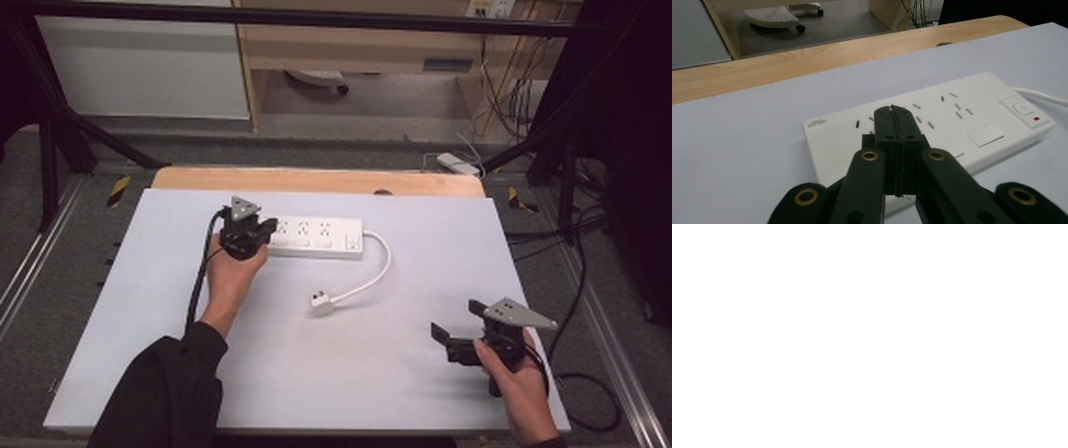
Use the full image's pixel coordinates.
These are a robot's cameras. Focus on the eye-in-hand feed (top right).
[request] Estimate the camera's range to the switch at pixel (x=1023, y=109).
[reply] 18.9 cm
[request] Figure out whether point (x=886, y=148) or the small red light at pixel (x=1035, y=118) is nearer the camera.
[reply] Point (x=886, y=148)
[request] Work out how far point (x=756, y=21) is from the camera's viewpoint.
[reply] 148.1 cm
[request] Give me the range from the camera to point (x=737, y=195).
[reply] 14.8 cm
[request] Point (x=1051, y=41) — depth?
[reply] 34.7 cm
[request] In this picture, how far from the camera is point (x=957, y=47)?
[reply] 31.0 cm
[request] Tell me the distance from the viewpoint to point (x=812, y=100).
[reply] 21.7 cm
